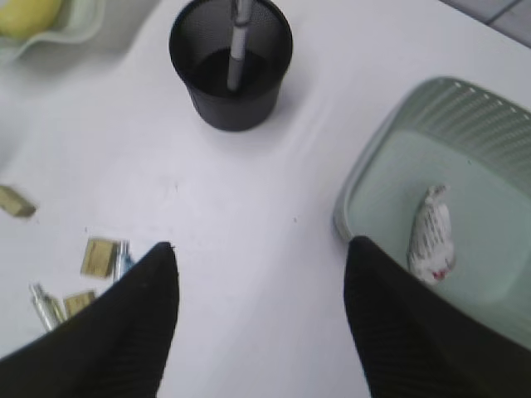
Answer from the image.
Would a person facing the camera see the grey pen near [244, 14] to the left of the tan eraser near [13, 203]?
Yes.

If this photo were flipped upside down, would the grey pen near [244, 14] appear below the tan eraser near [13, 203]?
Yes.

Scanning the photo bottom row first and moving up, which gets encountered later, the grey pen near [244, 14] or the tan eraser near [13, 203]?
The grey pen.

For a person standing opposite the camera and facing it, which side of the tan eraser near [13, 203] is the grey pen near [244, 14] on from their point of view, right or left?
Left.

